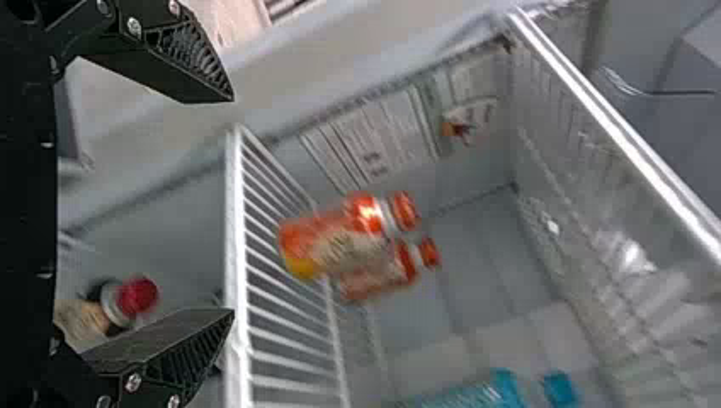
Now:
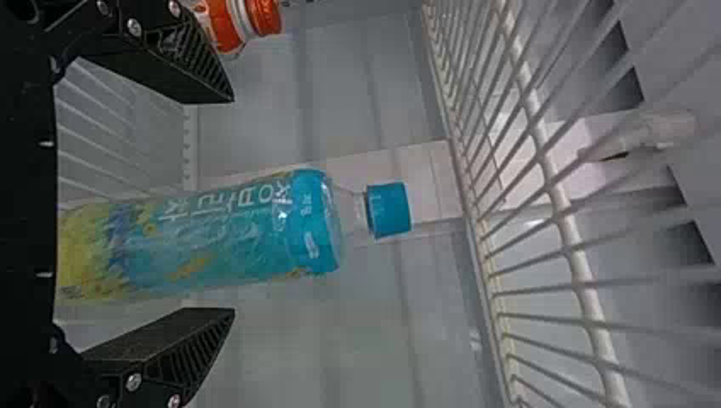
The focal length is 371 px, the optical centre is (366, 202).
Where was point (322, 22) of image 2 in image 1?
[443, 225]
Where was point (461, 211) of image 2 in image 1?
[597, 361]
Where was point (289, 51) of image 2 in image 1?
hidden
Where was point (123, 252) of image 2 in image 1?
out of view
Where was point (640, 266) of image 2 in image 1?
out of view
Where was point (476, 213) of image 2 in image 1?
[612, 362]
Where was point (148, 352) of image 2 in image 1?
on the gripper
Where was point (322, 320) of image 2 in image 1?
out of view
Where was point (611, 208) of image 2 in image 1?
out of view
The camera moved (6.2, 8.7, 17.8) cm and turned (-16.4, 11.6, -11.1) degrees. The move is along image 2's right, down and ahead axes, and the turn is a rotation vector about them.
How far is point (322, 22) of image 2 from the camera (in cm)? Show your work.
Match in image 1: (443, 225)
Lens distortion: small
Corrected for the turn = (443, 225) rotated by (16.4, -11.6, 11.1) degrees = (372, 126)
Disparity in y = 126 − 22 = 104 px
Pixels from centre = 126 − 202 = -76 px
Depth = (focal length × move down − pixels from centre × move ahead) / disparity = (371 × 8.7 − (-76) × 17.8) / 104 = (3227.7 − (-1352.8)) / 104 = 4580.5 / 104 = 44.0 cm
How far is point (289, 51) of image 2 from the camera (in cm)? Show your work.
Match in image 1: hidden, so can't triangulate
Estimated depth ≈ 43.4 cm
